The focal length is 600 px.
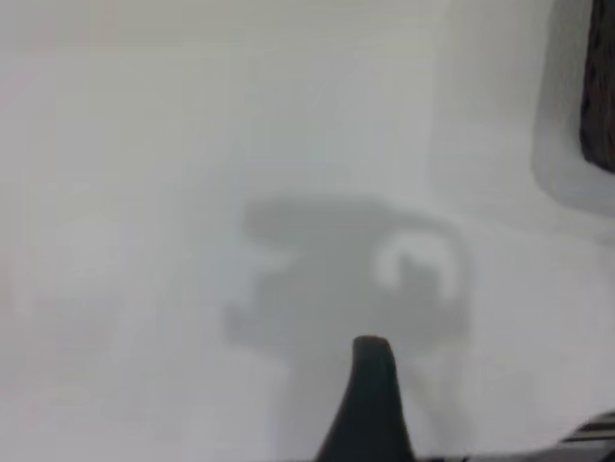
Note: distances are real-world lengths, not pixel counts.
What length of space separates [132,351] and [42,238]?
0.105 meters

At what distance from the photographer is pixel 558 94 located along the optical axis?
41.1 centimetres

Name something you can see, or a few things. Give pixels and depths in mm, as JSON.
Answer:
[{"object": "black basket", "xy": [602, 83], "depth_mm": 368}]

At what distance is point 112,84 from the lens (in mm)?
436

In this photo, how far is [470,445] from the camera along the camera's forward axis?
41.0 centimetres

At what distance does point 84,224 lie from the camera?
435 mm

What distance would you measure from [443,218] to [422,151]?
0.162 feet

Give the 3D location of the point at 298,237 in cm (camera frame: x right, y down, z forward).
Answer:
(-0.6, 0.5, 42.3)

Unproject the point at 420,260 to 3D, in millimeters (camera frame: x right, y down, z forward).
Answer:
(79, 21, 416)

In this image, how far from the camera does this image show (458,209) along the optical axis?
415mm

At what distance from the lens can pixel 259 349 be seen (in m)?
0.423

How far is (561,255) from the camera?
408 millimetres

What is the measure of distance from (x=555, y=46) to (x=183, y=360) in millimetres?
338

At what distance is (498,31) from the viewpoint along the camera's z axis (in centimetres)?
41.6

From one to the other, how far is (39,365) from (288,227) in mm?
205
